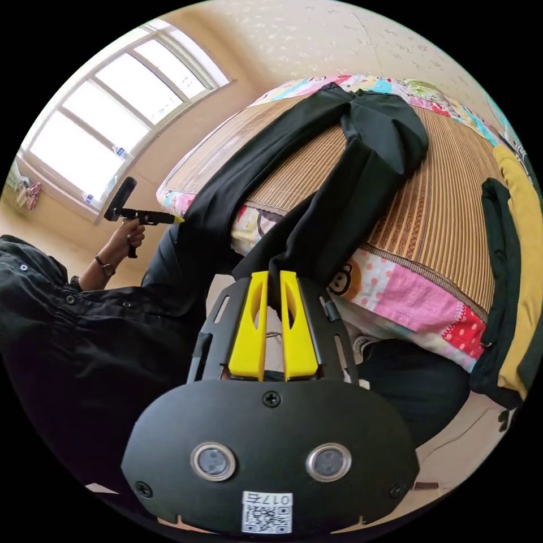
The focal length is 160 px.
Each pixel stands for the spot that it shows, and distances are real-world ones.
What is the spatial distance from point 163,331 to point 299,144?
0.56 m

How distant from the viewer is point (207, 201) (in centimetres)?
41.4

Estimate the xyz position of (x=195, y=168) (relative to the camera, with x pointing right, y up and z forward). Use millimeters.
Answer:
(-380, 542, 633)

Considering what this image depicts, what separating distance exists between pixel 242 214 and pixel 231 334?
1.078 ft

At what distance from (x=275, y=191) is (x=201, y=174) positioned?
465mm

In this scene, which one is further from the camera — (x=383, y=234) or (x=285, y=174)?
(x=285, y=174)

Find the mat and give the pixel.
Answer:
[447, 226]

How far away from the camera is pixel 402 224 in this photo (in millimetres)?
193

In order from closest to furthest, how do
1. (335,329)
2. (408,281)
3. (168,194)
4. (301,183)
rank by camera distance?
(335,329), (408,281), (301,183), (168,194)

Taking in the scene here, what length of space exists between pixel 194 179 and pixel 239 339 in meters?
0.74

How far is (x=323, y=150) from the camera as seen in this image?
0.31 meters

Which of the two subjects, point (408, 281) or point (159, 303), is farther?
point (159, 303)

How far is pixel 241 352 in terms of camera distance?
2.56 inches

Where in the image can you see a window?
(107, 119)

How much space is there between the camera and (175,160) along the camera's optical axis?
107.4cm

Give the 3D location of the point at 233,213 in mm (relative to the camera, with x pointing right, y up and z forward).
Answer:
(-90, 150, 353)

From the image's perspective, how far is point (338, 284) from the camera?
0.790 ft

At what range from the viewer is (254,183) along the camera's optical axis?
1.101 ft

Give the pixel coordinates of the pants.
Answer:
(362, 169)

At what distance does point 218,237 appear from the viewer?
404 millimetres
